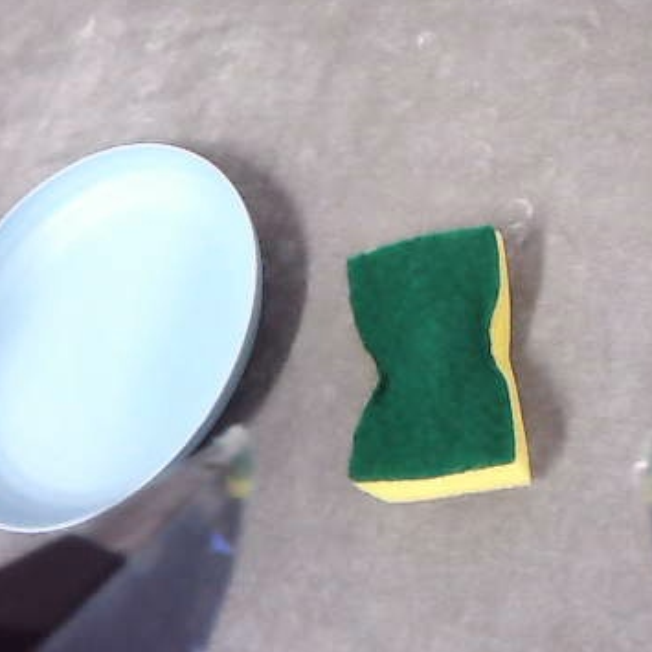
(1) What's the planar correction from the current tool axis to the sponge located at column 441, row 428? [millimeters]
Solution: 3 mm left, then 83 mm down
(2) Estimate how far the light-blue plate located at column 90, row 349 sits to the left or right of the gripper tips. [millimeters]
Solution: 184 mm left
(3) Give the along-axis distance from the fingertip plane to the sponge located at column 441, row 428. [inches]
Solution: 5.9 in
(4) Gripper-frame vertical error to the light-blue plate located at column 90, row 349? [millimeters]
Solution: 108 mm down
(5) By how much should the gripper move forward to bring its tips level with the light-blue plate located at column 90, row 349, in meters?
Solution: 0.275 m
